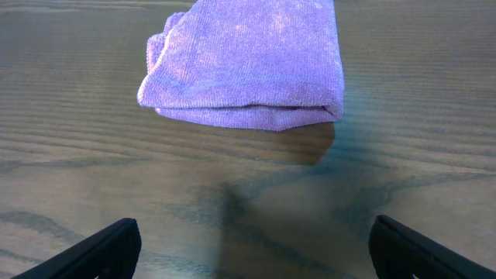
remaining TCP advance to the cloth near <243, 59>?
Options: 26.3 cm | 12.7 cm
12.7 cm
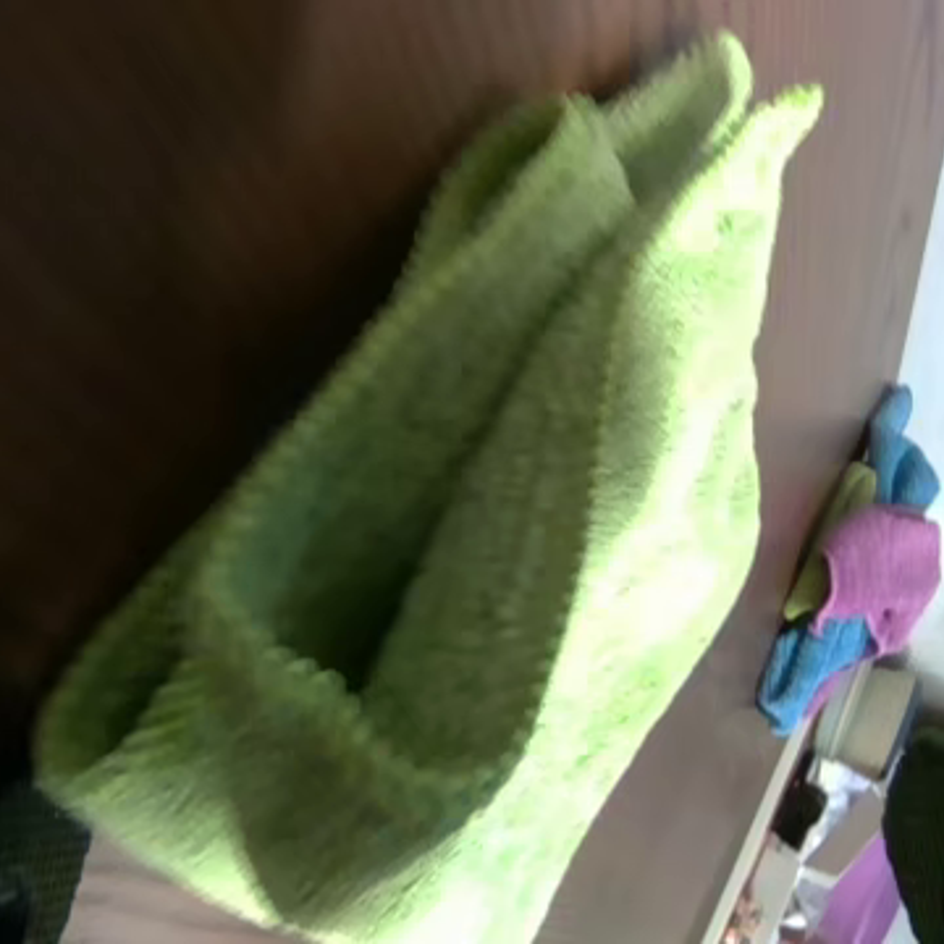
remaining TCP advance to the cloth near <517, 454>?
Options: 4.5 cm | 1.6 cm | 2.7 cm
1.6 cm
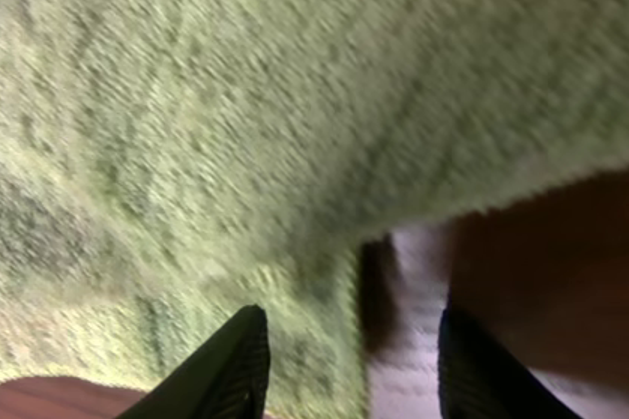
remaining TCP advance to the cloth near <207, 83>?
2.0 cm.
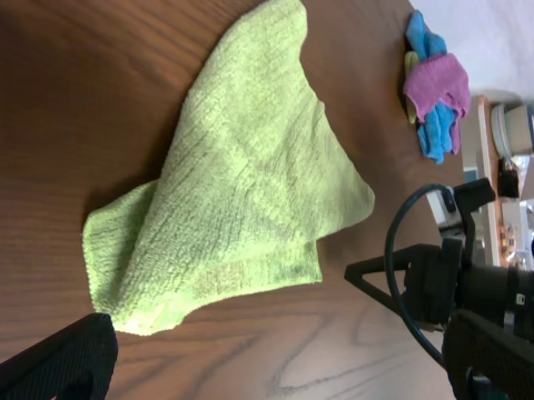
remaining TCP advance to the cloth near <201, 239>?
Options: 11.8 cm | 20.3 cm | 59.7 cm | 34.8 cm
11.8 cm
